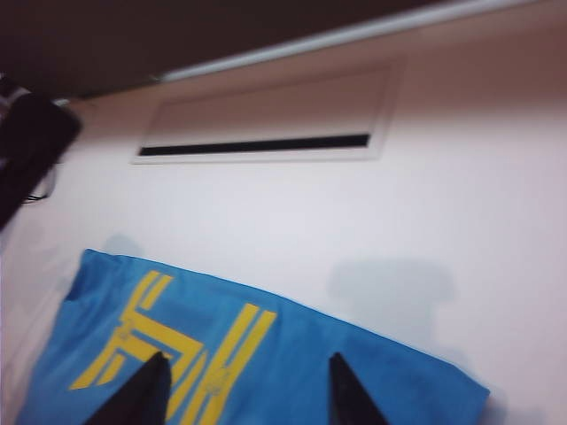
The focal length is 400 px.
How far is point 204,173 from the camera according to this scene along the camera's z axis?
0.493m

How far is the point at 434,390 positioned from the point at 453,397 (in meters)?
0.011

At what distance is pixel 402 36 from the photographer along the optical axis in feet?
1.367

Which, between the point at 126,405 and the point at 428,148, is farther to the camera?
the point at 428,148

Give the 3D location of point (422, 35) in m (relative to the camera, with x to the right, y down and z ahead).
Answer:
(0.133, -0.174, 0.402)

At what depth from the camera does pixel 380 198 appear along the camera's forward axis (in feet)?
1.122

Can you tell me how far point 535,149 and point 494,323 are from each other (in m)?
0.130

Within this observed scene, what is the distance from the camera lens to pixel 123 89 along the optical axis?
0.714 m

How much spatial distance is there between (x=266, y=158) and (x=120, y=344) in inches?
9.56

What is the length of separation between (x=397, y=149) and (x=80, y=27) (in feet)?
1.489

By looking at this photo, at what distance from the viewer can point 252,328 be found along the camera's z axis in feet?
1.091

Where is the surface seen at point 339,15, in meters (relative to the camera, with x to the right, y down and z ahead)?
(0.052, -0.199, 0.411)

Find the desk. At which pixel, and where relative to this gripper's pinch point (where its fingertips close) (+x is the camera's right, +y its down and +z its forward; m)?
(257, 142), offset (-0.027, -0.116, 0.369)

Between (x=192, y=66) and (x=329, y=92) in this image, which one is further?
(x=192, y=66)

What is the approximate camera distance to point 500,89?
328 millimetres

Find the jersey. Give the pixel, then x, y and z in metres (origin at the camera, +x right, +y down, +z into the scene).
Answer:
(267, 363), at (-0.016, 0.115, 0.305)

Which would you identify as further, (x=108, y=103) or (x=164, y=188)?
(x=108, y=103)

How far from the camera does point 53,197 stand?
692 millimetres

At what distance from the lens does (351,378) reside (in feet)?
0.281
